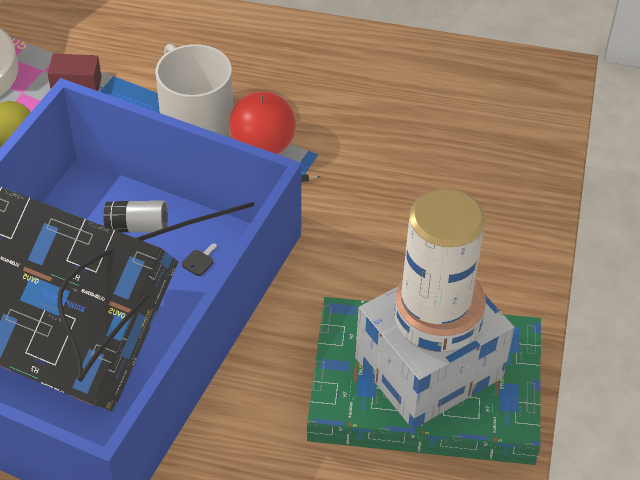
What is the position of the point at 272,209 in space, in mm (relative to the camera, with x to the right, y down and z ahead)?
(-49, -32, 1354)

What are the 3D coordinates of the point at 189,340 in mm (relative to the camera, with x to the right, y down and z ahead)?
(-125, 96, 1252)

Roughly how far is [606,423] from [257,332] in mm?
890

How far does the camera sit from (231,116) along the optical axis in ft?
5.016

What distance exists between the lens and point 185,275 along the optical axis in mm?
1442

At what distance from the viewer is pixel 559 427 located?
6.841ft

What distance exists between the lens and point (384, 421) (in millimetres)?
1291

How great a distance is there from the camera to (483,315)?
123.4 centimetres

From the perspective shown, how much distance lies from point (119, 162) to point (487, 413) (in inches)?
20.68

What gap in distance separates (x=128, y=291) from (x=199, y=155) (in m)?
0.216

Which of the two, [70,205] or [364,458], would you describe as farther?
[70,205]

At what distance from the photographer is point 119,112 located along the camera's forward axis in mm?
1449

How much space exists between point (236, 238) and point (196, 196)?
72mm

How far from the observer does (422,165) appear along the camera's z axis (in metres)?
1.558

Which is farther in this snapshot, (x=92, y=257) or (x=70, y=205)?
(x=70, y=205)

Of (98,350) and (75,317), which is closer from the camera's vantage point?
(98,350)

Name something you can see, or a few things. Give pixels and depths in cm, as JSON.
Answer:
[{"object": "key", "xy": [199, 261], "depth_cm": 145.1}]

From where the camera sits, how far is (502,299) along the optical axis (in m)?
1.433
